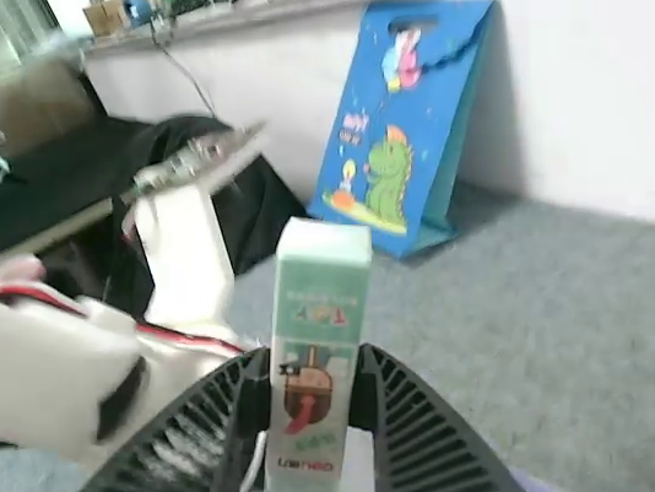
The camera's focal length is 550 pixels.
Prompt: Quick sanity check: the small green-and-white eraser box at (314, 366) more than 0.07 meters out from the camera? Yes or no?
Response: yes

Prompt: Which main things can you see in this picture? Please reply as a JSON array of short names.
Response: ["gift bag", "small narrow box", "black ridged gripper fingers", "white robot arm", "black cloth", "grey surface", "white wall", "ledge", "cable"]

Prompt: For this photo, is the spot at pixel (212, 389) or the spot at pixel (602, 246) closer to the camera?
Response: the spot at pixel (212, 389)

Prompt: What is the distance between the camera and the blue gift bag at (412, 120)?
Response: 0.599 meters

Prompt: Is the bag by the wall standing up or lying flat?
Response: Standing upright

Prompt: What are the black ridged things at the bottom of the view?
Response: Gripper fingers

